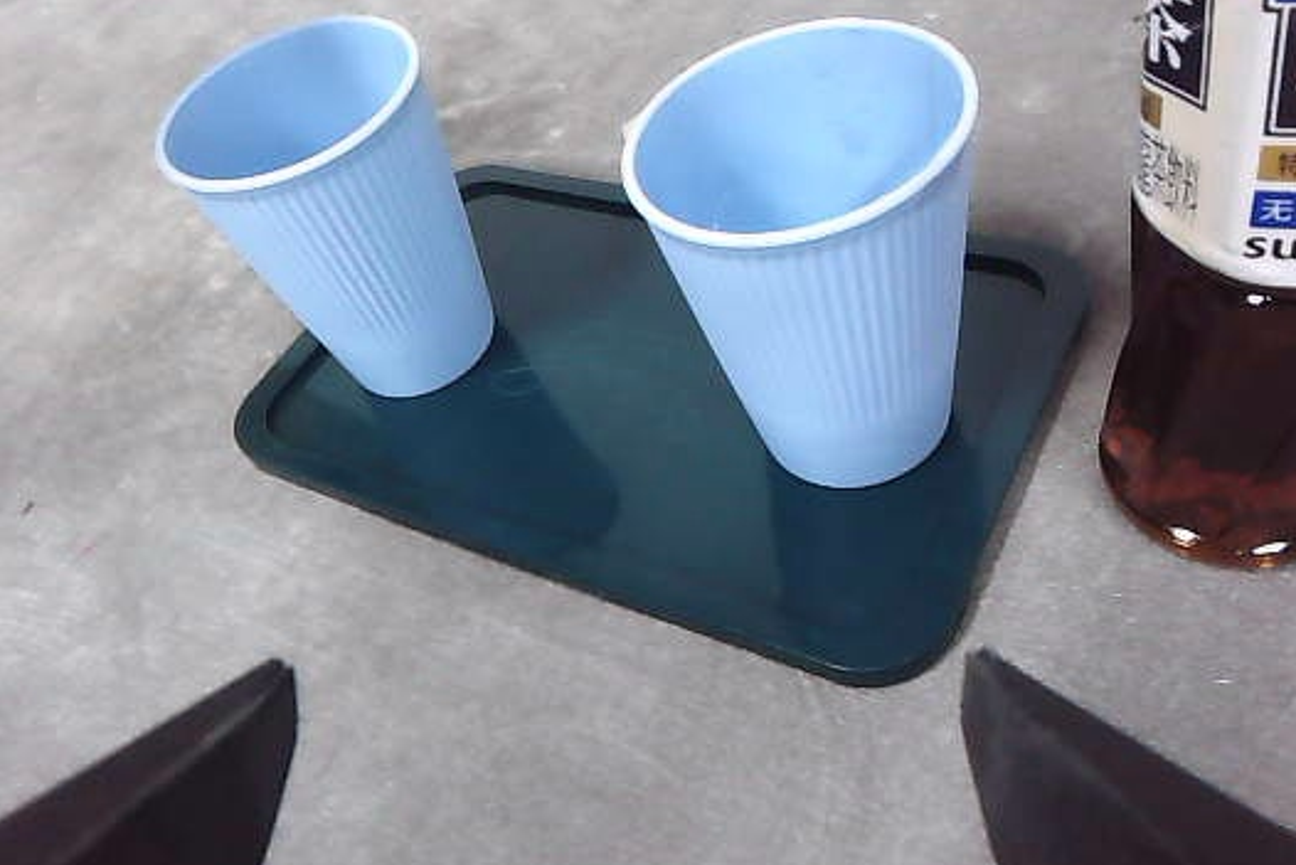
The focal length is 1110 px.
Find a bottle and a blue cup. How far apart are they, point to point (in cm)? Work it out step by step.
Bottle: at (1245, 427), depth ~ 24.7 cm
Blue cup: at (277, 107), depth ~ 37.3 cm
Offset in the image plane ~ 27.5 cm
Depth offset = 37.3 - 24.7 = 12.6 cm
Straight-line distance = sqrt(offset in the image plane**2 + depth offset**2) = sqrt(27.5**2 + 12.6**2) = 30.2 cm
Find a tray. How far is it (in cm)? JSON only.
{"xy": [595, 454], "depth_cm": 36.1}
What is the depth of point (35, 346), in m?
0.49
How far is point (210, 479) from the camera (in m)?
0.41
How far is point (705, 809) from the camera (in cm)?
28.1
